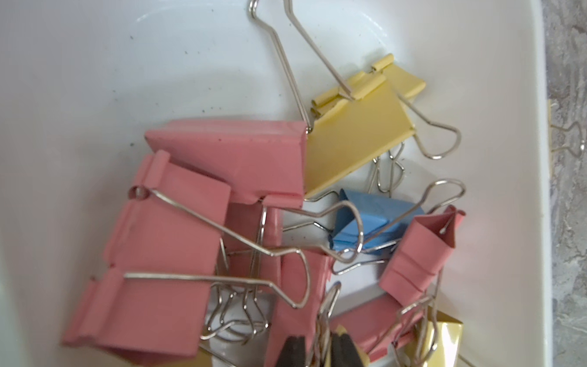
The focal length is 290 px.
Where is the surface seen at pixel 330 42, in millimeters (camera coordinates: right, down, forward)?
(17, -58, 128)

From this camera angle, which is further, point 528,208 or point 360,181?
point 360,181

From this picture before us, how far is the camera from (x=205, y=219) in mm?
91

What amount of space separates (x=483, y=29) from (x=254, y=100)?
0.089 metres

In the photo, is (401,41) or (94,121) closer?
(94,121)

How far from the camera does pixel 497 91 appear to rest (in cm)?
10.5

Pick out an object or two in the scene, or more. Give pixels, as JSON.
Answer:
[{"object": "storage box", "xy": [43, 47]}]

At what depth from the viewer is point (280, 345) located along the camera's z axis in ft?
0.377

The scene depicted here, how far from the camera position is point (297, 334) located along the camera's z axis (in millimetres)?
113

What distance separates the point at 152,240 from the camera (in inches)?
3.29

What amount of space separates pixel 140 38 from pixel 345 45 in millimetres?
81

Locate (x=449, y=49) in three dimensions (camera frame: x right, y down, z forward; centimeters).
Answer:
(6.3, -5.0, 11.2)

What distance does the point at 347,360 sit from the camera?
0.256ft

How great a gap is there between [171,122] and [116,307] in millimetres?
59

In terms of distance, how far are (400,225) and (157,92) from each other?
11.4 centimetres

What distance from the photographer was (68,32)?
0.315 ft

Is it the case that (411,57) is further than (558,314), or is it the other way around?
(558,314)

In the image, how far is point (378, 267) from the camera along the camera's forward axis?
15.5cm
